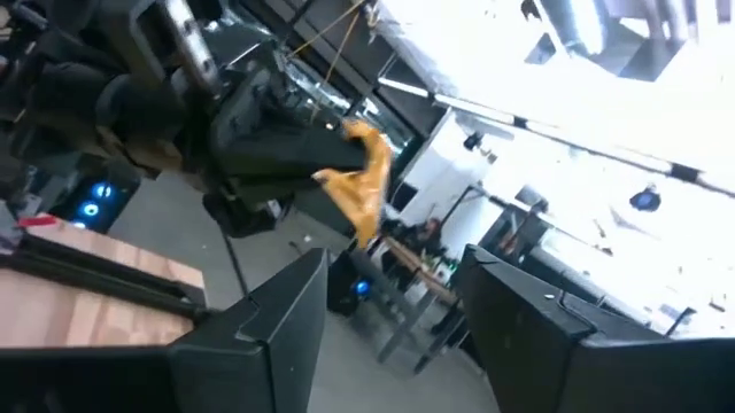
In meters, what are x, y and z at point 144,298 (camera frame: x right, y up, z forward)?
(-0.375, -0.161, 0.627)

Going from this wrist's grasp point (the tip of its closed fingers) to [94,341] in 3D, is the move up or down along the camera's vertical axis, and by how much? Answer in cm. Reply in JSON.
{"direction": "down", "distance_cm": 16.9}

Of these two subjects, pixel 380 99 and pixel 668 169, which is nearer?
pixel 668 169

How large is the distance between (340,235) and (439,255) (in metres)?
2.29

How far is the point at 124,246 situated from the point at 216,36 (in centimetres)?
65.0

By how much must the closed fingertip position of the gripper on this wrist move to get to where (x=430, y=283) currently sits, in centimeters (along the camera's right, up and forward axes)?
(58.0, -71.4, 330.1)

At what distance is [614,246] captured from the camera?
4.21 meters

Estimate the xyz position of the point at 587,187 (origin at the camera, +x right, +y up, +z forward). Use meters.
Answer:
(2.593, 0.190, 4.325)

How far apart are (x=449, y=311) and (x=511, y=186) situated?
1.75m

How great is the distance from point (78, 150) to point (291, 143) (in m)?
0.15

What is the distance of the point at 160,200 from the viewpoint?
327.2 cm

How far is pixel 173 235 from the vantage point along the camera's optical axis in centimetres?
287.1

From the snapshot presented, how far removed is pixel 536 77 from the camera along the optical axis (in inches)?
131.38

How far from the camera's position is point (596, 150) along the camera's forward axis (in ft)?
8.68

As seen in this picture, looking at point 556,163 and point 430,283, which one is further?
point 556,163

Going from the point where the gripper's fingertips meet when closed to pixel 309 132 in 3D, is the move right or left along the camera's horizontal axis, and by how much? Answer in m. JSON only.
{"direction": "left", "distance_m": 0.041}

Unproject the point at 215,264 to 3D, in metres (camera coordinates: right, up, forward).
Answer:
(-1.184, -0.479, 2.934)

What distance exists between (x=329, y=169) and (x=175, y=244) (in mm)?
2943

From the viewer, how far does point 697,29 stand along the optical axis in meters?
2.10

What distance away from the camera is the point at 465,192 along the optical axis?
4.59 metres

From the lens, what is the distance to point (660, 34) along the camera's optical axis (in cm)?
226.2

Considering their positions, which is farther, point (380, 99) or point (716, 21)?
point (380, 99)

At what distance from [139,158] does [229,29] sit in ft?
0.34

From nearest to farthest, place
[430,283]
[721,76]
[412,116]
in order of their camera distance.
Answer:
1. [721,76]
2. [430,283]
3. [412,116]

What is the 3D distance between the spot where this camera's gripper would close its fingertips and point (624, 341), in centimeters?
6.1

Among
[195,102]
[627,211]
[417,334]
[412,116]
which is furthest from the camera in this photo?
[412,116]

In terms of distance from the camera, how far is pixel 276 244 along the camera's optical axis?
429.2 cm
